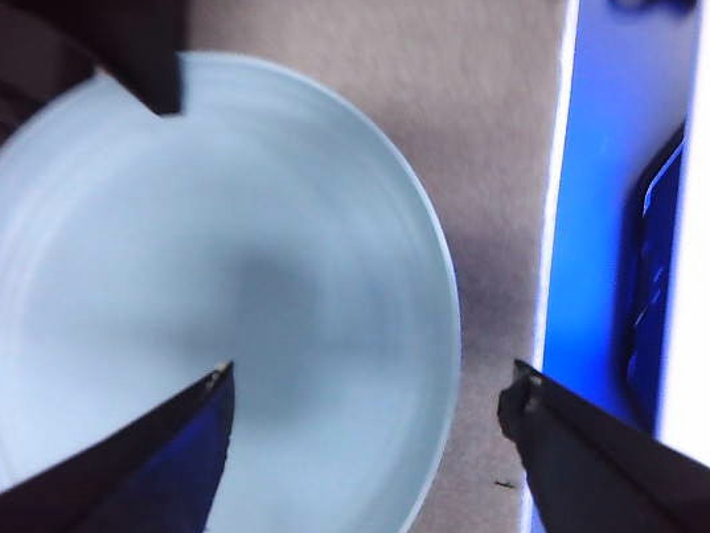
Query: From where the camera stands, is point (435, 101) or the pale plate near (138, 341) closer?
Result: The pale plate near (138, 341).
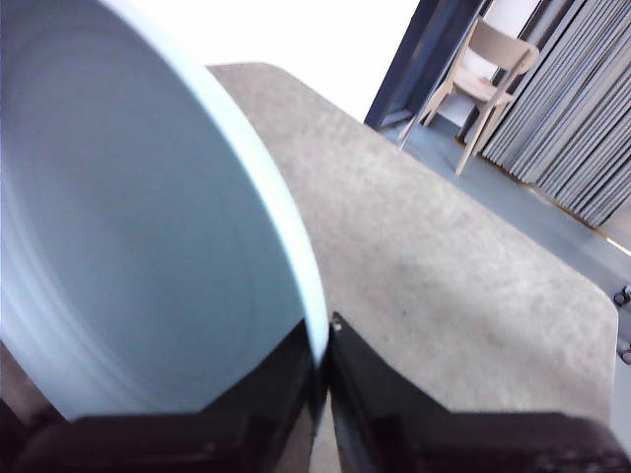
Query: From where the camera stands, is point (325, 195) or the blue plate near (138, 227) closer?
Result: The blue plate near (138, 227).
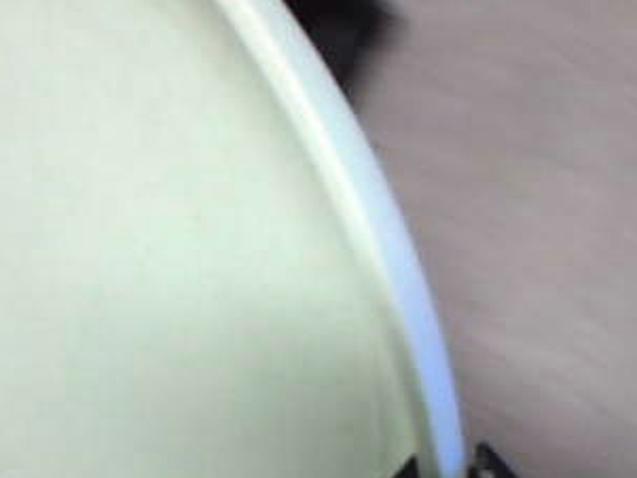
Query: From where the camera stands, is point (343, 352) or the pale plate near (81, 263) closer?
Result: Point (343, 352).
